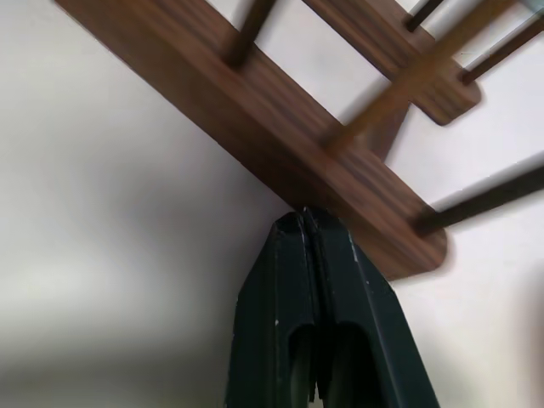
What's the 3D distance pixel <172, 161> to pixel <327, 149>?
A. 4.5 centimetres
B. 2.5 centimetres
A.
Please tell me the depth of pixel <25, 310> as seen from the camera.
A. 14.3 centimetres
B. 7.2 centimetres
B.
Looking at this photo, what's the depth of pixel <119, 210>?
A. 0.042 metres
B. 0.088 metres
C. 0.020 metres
B.
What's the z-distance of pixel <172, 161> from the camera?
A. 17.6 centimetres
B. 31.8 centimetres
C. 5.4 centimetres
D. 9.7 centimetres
D.
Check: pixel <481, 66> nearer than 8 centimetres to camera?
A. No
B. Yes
A.
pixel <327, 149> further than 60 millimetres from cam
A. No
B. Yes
B.
